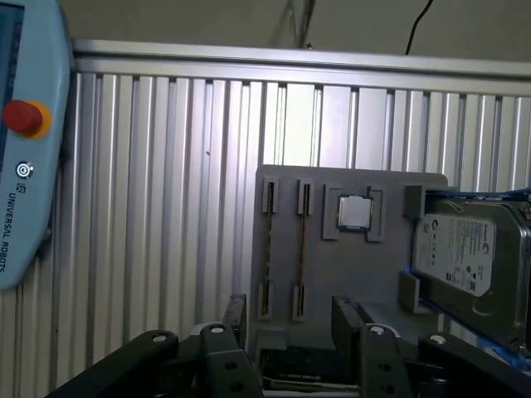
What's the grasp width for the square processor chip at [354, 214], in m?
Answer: 0.033 m
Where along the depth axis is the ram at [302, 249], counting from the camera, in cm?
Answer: 34.8 cm
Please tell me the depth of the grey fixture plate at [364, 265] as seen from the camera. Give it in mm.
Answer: 352 mm
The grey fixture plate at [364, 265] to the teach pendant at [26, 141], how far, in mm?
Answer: 364 mm
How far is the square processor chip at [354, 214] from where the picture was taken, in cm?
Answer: 33.9 cm
